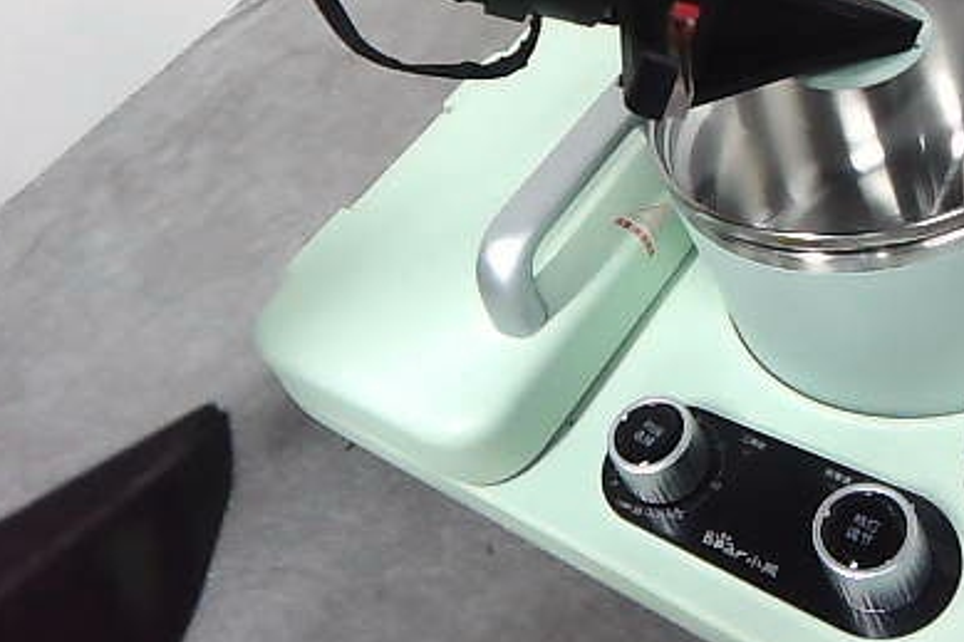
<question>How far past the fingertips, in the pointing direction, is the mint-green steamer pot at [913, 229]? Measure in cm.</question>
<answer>Approx. 19.7 cm.</answer>
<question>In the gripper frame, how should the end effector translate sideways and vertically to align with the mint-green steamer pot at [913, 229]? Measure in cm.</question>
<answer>Go 9.2 cm to the right and 6.4 cm down.</answer>
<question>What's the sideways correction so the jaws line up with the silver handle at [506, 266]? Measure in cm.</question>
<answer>Maybe 3.6 cm to the left.</answer>
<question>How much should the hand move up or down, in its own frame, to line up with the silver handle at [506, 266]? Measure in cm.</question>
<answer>For the arm to point straight at the silver handle at [506, 266], its up/down shift in the gripper's frame is 11.6 cm down.</answer>
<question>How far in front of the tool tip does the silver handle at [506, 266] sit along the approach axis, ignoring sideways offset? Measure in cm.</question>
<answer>27.9 cm from the fingertips.</answer>
